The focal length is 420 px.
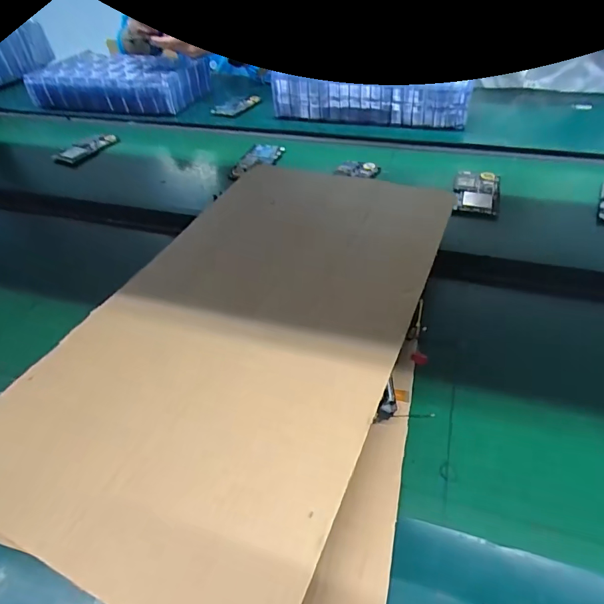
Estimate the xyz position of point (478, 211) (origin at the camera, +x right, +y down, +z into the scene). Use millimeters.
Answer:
(249, -127, 599)

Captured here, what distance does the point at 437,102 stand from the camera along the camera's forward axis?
77.7 centimetres

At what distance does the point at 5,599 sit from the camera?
12.05 inches

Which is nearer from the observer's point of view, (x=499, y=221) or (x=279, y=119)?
(x=499, y=221)

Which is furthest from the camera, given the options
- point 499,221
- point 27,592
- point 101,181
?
point 101,181

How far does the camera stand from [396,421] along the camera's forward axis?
1.231 ft

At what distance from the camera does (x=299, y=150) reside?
2.480ft

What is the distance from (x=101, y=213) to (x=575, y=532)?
64.6cm

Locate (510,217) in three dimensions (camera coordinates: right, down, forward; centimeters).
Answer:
(29.3, -11.8, 59.7)

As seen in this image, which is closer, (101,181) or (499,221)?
(499,221)

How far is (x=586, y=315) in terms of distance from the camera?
0.517 meters

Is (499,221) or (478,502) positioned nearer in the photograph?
(478,502)

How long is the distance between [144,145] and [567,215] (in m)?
0.726

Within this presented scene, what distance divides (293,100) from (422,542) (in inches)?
30.42

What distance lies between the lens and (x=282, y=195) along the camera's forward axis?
55.3 cm

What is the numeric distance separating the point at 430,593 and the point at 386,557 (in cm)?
3.3

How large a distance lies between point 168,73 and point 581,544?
0.973m

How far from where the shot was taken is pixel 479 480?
341 millimetres

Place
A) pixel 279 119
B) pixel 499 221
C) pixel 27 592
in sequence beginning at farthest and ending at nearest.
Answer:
pixel 279 119 > pixel 499 221 > pixel 27 592

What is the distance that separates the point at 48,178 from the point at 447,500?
79.9cm

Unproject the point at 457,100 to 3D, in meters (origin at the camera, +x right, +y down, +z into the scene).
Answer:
(0.281, -0.365, 0.768)

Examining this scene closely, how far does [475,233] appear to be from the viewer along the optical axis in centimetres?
57.9

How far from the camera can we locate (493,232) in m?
0.584
